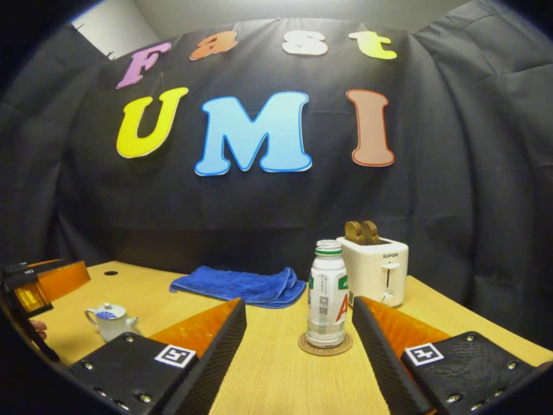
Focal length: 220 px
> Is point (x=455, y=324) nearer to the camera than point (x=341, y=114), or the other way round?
Point (x=455, y=324).
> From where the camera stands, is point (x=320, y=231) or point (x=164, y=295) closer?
Point (x=164, y=295).
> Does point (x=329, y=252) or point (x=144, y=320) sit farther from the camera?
Point (x=144, y=320).
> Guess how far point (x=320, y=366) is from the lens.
Roughly 23.3 centimetres.
